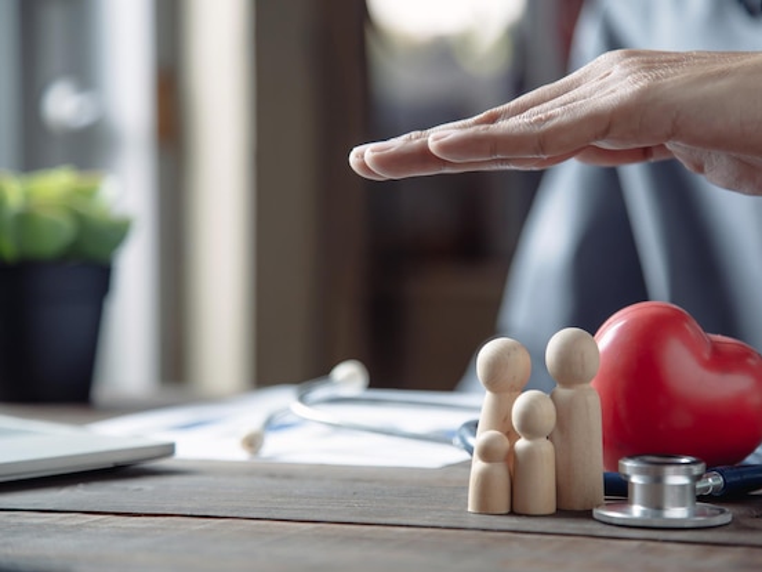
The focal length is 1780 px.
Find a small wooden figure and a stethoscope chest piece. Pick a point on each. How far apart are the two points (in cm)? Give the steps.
Small wooden figure: pixel (576, 419), depth ~ 61.9 cm
Stethoscope chest piece: pixel (661, 495), depth ~ 59.8 cm
Offset in the image plane ~ 3.6 cm
Depth offset = 61.9 - 59.8 = 2.1 cm
Total distance = sqrt(offset in the image plane**2 + depth offset**2) = sqrt(3.6**2 + 2.1**2) = 4.2 cm
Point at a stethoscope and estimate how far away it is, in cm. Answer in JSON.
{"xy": [631, 481], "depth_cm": 60.2}
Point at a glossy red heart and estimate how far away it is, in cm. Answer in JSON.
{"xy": [679, 388], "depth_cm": 66.0}
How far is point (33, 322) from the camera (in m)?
0.996
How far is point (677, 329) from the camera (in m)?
0.666
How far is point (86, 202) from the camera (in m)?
1.014
